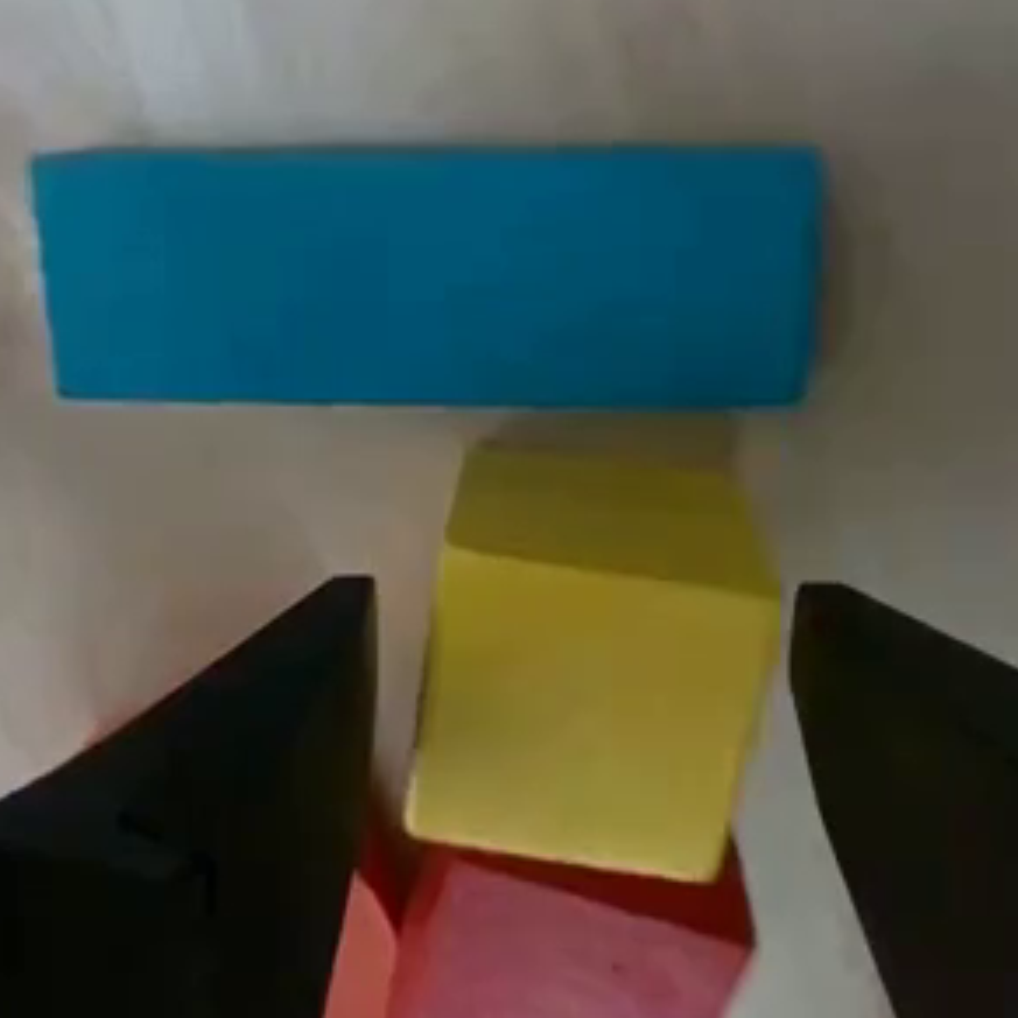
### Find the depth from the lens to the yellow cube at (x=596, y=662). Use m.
~0.103 metres.

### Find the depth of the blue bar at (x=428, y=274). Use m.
~0.113 metres.

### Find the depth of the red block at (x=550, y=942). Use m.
~0.112 metres.

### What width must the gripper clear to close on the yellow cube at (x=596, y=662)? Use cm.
~3.0 centimetres.

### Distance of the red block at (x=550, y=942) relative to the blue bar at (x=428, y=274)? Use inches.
~2.6 inches.

